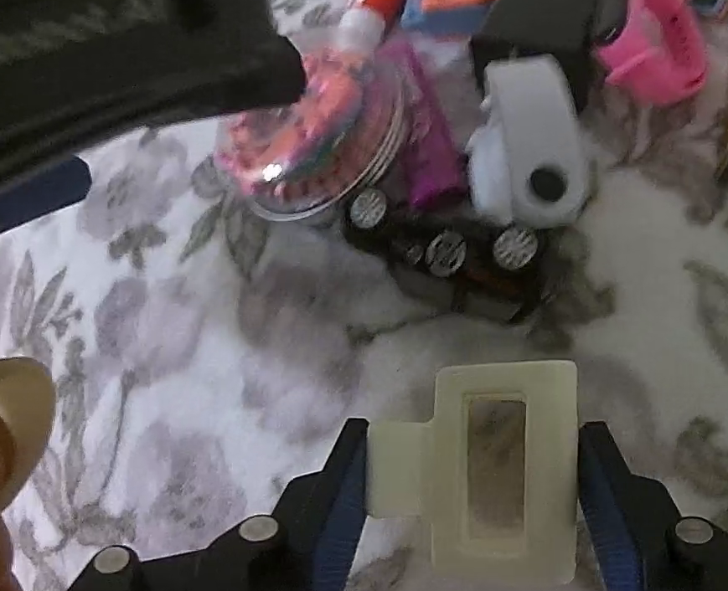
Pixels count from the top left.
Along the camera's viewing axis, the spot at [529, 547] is 3 inches out.
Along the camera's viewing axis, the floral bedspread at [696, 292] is 5 inches out.
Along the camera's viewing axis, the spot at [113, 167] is 10 inches out.
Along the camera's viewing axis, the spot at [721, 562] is 2 inches out.
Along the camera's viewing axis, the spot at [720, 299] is 5 inches out.
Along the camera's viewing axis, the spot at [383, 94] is 6 inches out.
